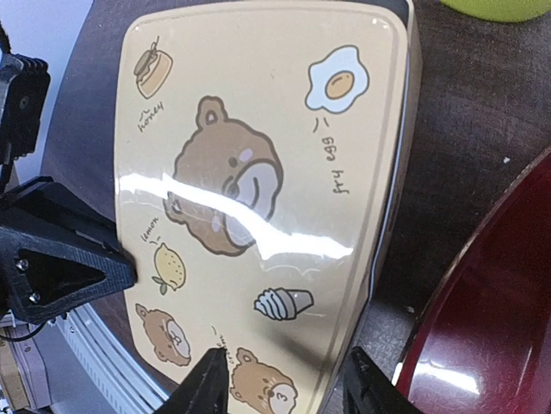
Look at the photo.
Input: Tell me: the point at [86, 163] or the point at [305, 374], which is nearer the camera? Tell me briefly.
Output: That's the point at [305, 374].
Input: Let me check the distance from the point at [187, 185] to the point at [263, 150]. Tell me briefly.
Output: Roughly 0.035 m in a straight line.
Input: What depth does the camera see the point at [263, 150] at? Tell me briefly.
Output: Estimated at 0.092 m.
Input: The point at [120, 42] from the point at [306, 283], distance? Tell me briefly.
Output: It's about 0.377 m.
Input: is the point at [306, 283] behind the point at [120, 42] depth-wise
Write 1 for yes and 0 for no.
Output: 0
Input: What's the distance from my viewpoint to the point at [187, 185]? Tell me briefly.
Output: Its depth is about 0.107 m.
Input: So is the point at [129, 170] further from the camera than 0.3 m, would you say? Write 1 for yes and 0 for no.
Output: 0
